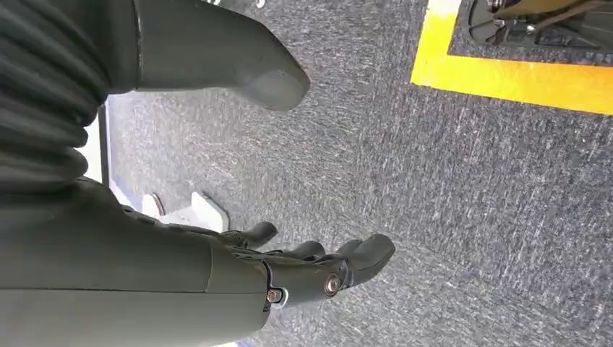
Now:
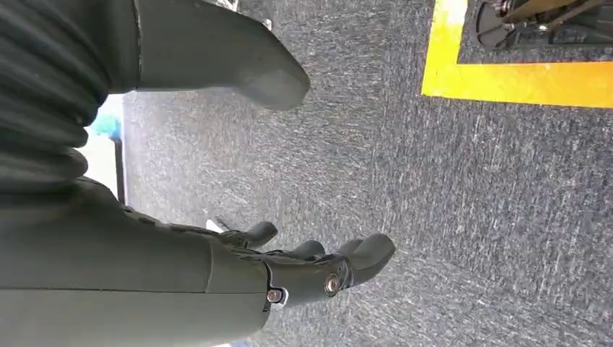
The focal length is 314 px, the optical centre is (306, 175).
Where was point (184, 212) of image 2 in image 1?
[169, 183]
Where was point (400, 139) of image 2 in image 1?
[386, 125]
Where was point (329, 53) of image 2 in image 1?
[323, 33]
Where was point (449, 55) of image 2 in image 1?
[440, 45]
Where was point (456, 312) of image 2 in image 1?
[426, 292]
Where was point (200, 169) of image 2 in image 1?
[187, 140]
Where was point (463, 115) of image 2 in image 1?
[448, 106]
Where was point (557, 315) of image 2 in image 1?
[515, 299]
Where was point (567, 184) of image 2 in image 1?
[538, 180]
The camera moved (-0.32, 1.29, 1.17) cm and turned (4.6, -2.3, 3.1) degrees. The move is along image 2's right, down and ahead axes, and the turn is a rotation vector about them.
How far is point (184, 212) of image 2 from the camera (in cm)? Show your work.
Match in image 1: (169, 183)
Lens distortion: small
Without the rotation = (169, 183) rotated by (-4.6, 2.3, -3.1) degrees = (184, 215)
Shift in y = 215 − 212 = 3 px, too small to triangulate
Depth by eye ≈ 154.6 cm
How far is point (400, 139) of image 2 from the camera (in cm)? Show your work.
Match in image 1: (386, 125)
Lens distortion: small
Without the rotation = (386, 125) rotated by (-4.6, 2.3, -3.1) degrees = (397, 146)
Shift in y = 146 − 139 = 7 px, too small to triangulate
Depth by eye ≈ 63.9 cm
